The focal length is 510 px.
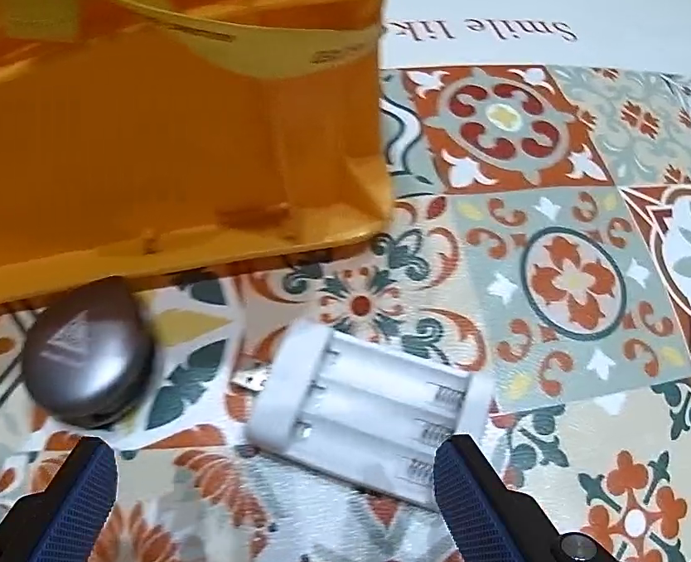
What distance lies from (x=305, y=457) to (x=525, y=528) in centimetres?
9.3

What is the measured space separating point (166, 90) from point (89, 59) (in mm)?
26

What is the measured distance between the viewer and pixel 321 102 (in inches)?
6.05

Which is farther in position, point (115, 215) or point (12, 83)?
point (115, 215)

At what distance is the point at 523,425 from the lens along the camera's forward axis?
0.17 meters

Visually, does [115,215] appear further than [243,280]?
No

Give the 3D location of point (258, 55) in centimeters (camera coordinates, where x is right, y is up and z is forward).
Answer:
(-2.0, 5.6, 11.7)

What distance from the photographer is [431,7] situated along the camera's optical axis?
12.65 inches

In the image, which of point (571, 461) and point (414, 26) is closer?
point (571, 461)

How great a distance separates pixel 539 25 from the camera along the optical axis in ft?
1.02

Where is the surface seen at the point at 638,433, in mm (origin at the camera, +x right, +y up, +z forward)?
(115, -56, 168)

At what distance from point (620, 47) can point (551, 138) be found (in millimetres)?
139

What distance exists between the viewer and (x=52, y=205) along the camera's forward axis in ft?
0.56

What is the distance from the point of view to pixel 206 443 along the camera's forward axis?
17.2 centimetres

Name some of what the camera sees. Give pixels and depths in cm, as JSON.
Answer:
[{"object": "white battery charger", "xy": [367, 412], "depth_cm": 16.9}, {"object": "patterned tile cloth", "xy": [682, 271], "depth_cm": 20.4}, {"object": "dark grey rounded case", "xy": [89, 358], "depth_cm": 16.2}]

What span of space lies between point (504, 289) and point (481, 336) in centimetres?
2.3

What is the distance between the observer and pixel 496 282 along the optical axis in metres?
0.20

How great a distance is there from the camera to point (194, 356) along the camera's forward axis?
190mm
